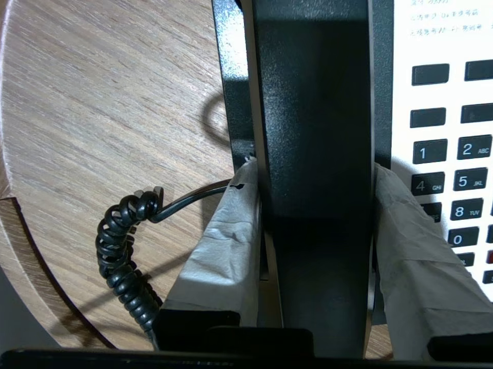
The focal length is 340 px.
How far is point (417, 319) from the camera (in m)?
0.084
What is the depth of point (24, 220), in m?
0.193
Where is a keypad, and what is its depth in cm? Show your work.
Pixel: (473, 175)
Edges: (454, 181), (486, 177)
Size in pixels = sqrt((486 - 454)^2 + (181 - 177)^2) = 32 px
Actual size: about 1.5 cm
Depth = focal length * actual size / size in pixels = 340 * 1.5 / 32 = 15.9 cm
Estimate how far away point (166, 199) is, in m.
0.195
